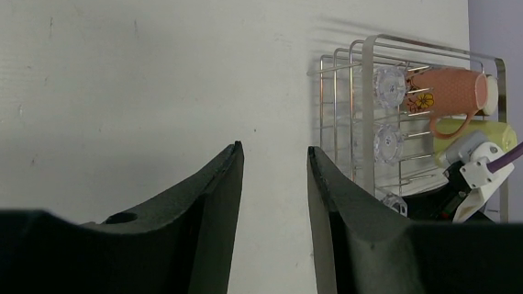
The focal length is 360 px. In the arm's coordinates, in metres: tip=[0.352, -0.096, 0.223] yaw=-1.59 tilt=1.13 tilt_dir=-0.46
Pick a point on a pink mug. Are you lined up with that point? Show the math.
Pink mug: at (456, 91)
Going straight down, the gripper lands at: (117, 143)
Error right in the image ≈ 0.412 m
Error up in the image ≈ 0.076 m
Image right, in the arm's axes = (cos(yaw), sin(yaw)) = (cos(-1.59), sin(-1.59)) = (-0.019, -1.000)
Image up, in the arm's axes = (-sin(yaw), cos(yaw)) = (1.000, -0.019)
Move = error right × image right + error up × image up = 0.412 × (-0.019, -1.000) + 0.076 × (1.000, -0.019) = (0.068, -0.413) m
Goal = tip + move = (0.352, -0.096) + (0.068, -0.413) = (0.420, -0.509) m
Length of the move = √(0.068² + (-0.413)²) = 0.419 m
Lined up (within 0.02 m)? 0.419 ≥ 0.02, so no
